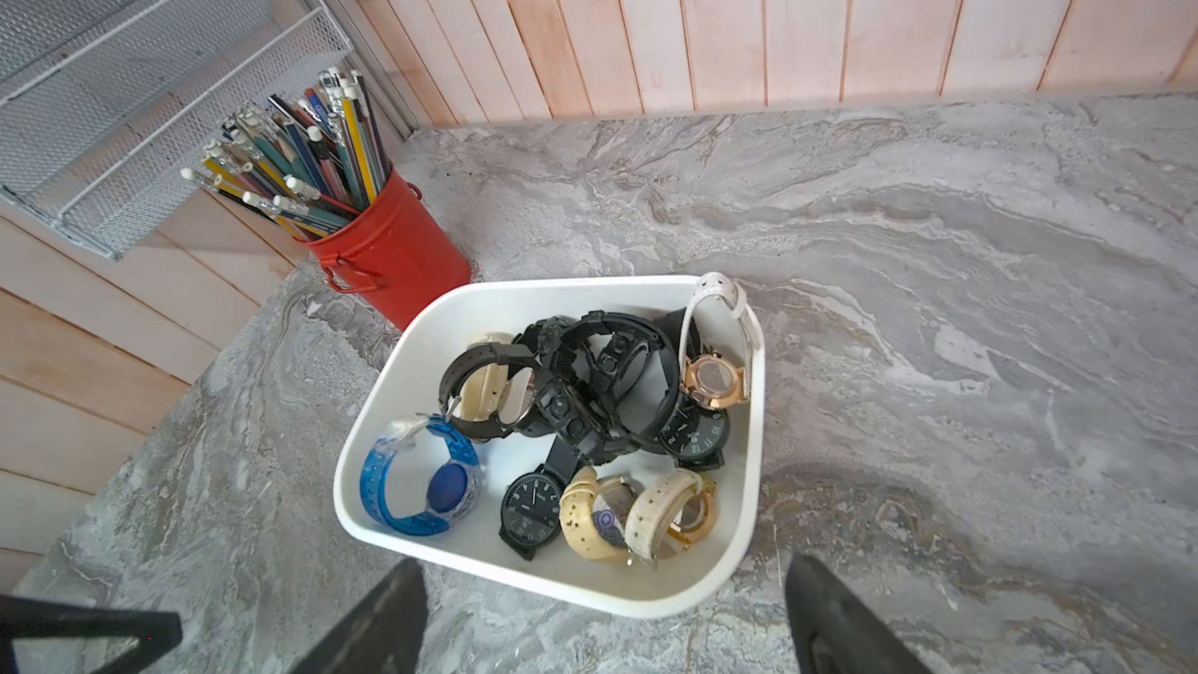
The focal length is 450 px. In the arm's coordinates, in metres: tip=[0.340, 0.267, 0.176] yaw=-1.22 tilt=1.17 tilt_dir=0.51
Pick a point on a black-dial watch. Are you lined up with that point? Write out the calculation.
Black-dial watch: at (697, 430)
Going straight down, the gripper lands at: (728, 659)
Error right in the picture ≈ 0.004 m
Error up in the picture ≈ 0.092 m
Picture right, in the arm's axes = (cos(yaw), sin(yaw)) = (cos(-1.22), sin(-1.22)) = (0.344, -0.939)
Picture up, in the arm's axes = (-sin(yaw), cos(yaw)) = (0.939, 0.344)
Move = error right × picture right + error up × picture up = 0.004 × (0.344, -0.939) + 0.092 × (0.939, 0.344) = (0.088, 0.028) m
New position = tip + move = (0.340, 0.267) + (0.088, 0.028) = (0.428, 0.295) m
Length of the move = √(0.088² + 0.028²) = 0.092 m
Lined up (within 0.02 m)? 0.092 ≥ 0.02, so no
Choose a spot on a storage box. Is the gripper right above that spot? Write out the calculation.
Storage box: at (458, 311)
Going straight down, the gripper lands at: (728, 659)
Error right in the picture ≈ -0.158 m
Error up in the picture ≈ 0.196 m
Picture right, in the arm's axes = (cos(yaw), sin(yaw)) = (cos(-1.22), sin(-1.22)) = (0.344, -0.939)
Picture up, in the arm's axes = (-sin(yaw), cos(yaw)) = (0.939, 0.344)
Move = error right × picture right + error up × picture up = -0.158 × (0.344, -0.939) + 0.196 × (0.939, 0.344) = (0.130, 0.216) m
New position = tip + move = (0.340, 0.267) + (0.130, 0.216) = (0.470, 0.483) m
Length of the move = √(0.130² + 0.216²) = 0.252 m
Lined up (within 0.02 m)? 0.252 ≥ 0.02, so no
